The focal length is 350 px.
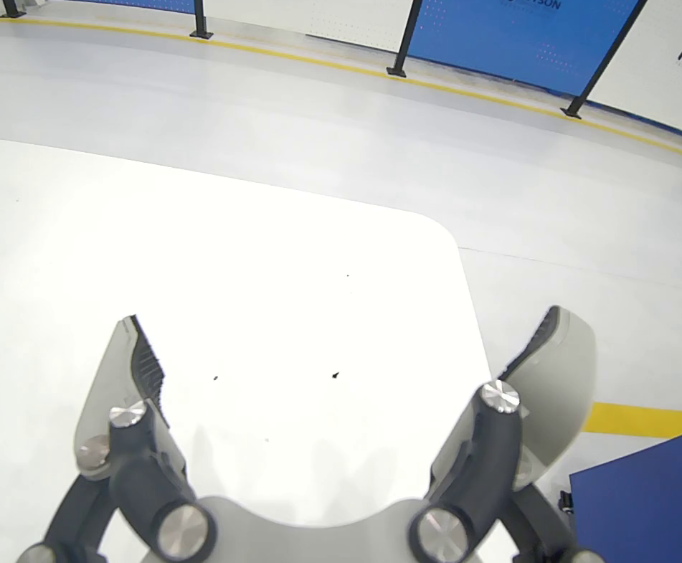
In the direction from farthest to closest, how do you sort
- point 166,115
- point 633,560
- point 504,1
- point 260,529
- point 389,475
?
point 504,1 → point 166,115 → point 633,560 → point 389,475 → point 260,529

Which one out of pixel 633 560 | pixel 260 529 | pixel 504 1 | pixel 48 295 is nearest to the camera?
pixel 260 529

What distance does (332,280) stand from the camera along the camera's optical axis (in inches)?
13.39

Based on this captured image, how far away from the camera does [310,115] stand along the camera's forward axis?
6.055 ft

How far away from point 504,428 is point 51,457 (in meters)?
0.261

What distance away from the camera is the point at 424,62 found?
2574 millimetres

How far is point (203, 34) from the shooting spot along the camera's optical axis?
230.0 cm

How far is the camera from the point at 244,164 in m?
1.469

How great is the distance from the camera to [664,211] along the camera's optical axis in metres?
2.013

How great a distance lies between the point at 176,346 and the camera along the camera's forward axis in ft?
0.864

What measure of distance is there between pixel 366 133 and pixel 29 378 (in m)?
1.865

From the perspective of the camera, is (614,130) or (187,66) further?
(614,130)

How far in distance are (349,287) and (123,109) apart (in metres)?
1.807

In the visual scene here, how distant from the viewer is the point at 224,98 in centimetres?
180.1

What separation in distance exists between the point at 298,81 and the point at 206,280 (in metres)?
2.158

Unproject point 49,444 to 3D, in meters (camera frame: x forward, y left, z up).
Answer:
(0.200, 0.188, -0.104)

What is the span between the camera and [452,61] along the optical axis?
96.05 inches

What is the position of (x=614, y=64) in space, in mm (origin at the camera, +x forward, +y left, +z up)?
(2425, -1978, 1568)

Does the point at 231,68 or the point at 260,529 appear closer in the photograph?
the point at 260,529

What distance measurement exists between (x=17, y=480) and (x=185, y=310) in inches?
6.08

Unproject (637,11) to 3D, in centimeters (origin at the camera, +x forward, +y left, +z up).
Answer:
(216.8, -197.2, 179.5)

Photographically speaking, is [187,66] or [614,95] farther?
[614,95]

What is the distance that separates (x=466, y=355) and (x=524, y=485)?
23.8cm
